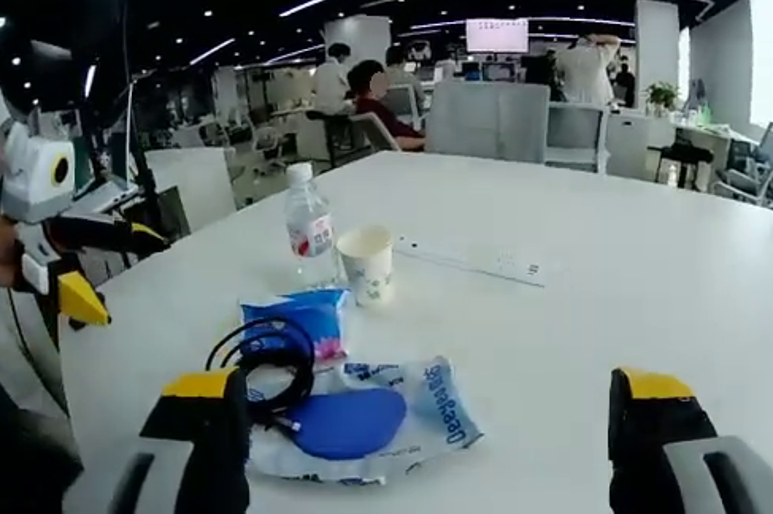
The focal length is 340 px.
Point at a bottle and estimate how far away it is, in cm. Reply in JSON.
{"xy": [308, 219], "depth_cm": 41.9}
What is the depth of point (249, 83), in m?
4.769
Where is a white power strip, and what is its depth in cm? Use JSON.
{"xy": [496, 262], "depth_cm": 51.6}
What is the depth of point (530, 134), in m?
1.179
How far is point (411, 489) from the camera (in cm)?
21.0
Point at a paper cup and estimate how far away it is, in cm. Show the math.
Pixel: (365, 249)
Edges: (363, 227), (366, 306)
Size in the image = √((366 - 363)² + (306 - 227)²) = 79 px
Actual size ≈ 10.6 cm
Depth = focal length · actual size / size in the image = 340 · 10.6 / 79 = 45.6 cm
